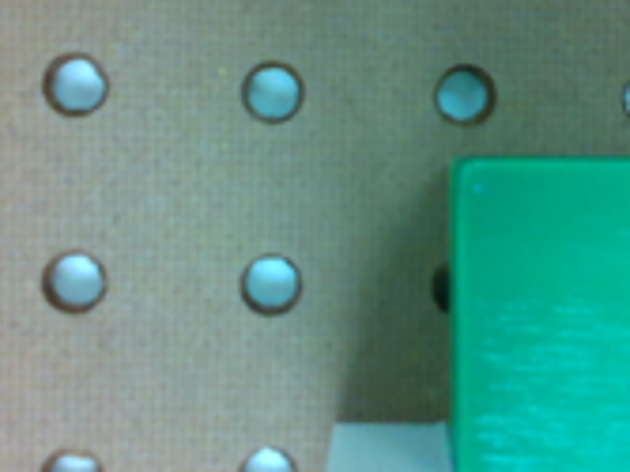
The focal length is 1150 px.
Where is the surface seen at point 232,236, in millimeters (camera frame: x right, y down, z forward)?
(-11, 0, 154)

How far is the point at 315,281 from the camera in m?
0.154

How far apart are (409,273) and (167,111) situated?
38mm

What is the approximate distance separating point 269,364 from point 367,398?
14mm

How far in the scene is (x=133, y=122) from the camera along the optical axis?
153 mm

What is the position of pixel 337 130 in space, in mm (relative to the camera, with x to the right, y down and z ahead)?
(3, -14, 152)

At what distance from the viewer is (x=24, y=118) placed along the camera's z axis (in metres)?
0.153

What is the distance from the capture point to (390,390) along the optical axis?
0.155m

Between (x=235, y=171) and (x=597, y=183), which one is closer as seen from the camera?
(x=597, y=183)

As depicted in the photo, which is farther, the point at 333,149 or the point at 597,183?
the point at 333,149

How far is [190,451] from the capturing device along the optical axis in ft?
0.514

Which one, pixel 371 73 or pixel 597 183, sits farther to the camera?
pixel 371 73

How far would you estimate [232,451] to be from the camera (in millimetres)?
156

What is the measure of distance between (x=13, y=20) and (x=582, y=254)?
0.261ft

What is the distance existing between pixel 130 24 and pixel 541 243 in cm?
6.4

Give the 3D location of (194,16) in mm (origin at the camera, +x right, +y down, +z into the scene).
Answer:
(-16, -28, 151)

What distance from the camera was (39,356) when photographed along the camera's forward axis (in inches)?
6.13

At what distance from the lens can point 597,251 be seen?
0.119m

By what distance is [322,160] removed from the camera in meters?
0.153
